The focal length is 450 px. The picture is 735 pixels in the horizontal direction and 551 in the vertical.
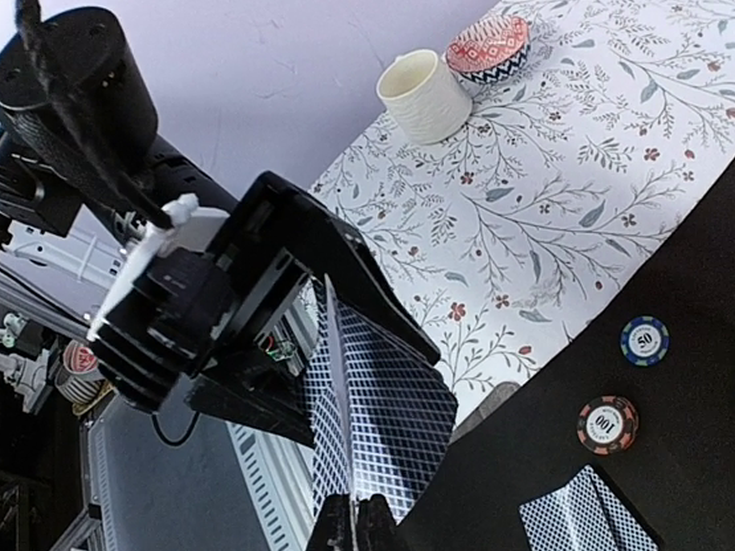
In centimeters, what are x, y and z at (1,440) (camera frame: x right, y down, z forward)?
(-299.0, 135.3, 267.8)

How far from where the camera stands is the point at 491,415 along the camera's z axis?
35.2 centimetres

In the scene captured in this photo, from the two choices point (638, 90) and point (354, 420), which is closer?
point (354, 420)

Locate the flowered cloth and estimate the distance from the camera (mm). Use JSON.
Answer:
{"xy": [613, 139], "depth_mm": 401}

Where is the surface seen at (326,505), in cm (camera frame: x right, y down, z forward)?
(-0.8, 4.7, 8.4)

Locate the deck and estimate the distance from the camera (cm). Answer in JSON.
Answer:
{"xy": [408, 409], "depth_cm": 14.4}

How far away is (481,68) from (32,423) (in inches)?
165.66

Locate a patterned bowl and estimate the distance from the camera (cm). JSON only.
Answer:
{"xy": [488, 45], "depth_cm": 51.0}

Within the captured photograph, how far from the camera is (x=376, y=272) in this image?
0.679ft

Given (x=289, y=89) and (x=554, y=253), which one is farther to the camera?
(x=289, y=89)

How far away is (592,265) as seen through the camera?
361 mm

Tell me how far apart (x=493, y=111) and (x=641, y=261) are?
27.7 centimetres

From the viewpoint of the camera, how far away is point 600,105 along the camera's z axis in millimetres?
429

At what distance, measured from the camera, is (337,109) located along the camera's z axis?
696 mm

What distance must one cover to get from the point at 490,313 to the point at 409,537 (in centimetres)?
21.0

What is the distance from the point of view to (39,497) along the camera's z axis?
8.499ft

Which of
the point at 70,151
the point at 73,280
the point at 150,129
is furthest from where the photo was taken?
the point at 73,280

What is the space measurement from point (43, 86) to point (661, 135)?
0.48 meters

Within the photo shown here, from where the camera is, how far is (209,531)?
1.540 ft

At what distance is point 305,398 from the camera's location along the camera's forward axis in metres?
0.20

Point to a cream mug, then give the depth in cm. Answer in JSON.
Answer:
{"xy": [427, 94], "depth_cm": 49.6}
